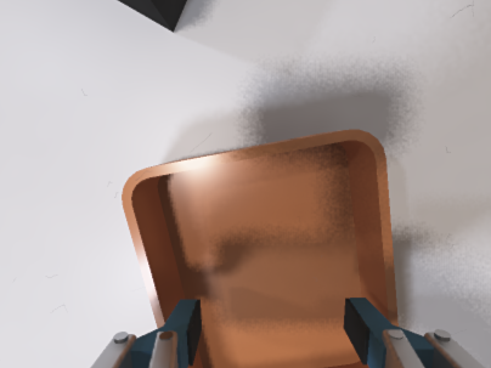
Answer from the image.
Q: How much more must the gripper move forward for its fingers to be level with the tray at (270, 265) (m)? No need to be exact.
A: 0.03 meters.
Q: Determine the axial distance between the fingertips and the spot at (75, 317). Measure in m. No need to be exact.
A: 0.03 meters.
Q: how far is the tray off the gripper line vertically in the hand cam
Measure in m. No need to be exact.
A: Up 0.01 meters.
